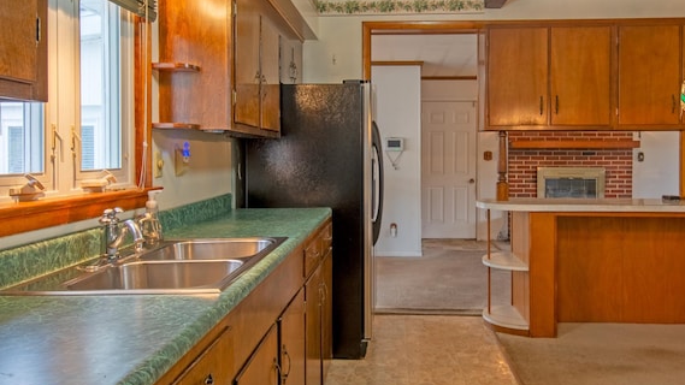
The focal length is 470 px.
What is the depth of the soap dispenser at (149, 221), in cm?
175.1
